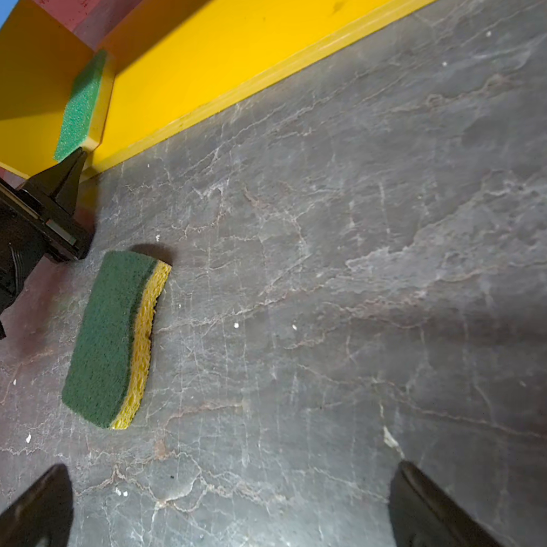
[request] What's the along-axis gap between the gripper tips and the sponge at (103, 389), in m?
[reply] The sponge at (103, 389): 0.12 m.
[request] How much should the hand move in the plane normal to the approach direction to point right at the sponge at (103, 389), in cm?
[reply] It's 8 cm to the left and 8 cm down.
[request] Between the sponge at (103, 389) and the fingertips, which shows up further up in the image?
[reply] In the image, the sponge at (103, 389) appears further up.
